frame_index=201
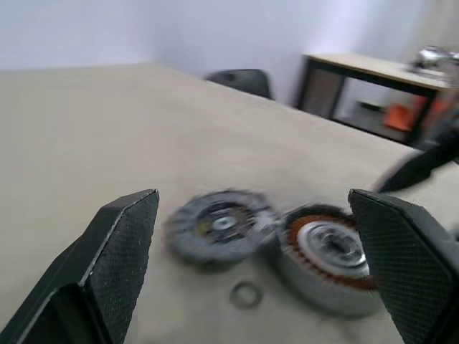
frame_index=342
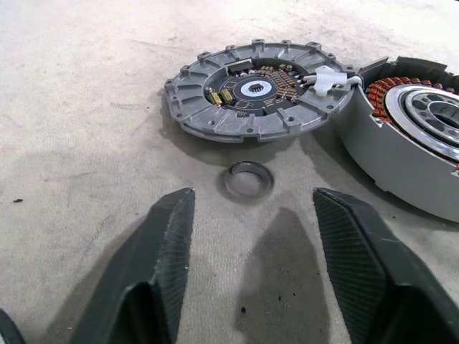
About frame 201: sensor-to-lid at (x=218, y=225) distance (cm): 23
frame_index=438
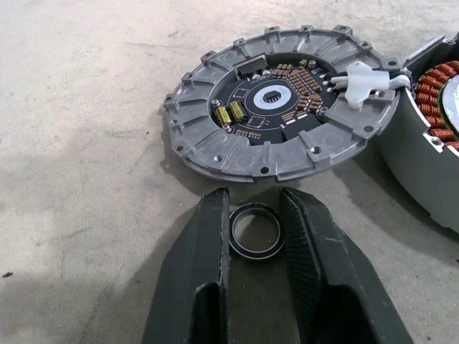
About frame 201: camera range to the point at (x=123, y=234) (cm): 7
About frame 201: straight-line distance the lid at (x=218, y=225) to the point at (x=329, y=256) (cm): 9
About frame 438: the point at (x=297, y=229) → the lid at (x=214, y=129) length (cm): 5
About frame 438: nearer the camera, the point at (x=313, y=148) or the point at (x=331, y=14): point at (x=313, y=148)
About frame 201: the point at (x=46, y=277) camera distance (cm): 6
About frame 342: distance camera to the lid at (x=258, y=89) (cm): 14
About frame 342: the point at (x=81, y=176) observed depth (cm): 11
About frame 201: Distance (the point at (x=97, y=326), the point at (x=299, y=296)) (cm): 16
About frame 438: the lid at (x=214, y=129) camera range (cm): 11
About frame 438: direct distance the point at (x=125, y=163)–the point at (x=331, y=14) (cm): 16
